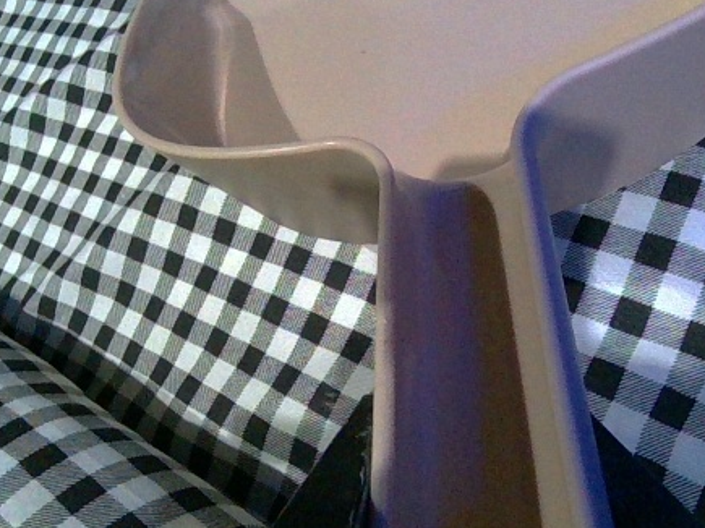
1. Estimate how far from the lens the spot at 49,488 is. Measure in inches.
7.3 inches
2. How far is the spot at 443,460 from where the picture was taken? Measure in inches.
3.5 inches
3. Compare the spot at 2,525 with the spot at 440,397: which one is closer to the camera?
The spot at 440,397
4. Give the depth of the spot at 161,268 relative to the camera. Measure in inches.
10.9 inches
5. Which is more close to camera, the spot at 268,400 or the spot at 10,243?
The spot at 268,400
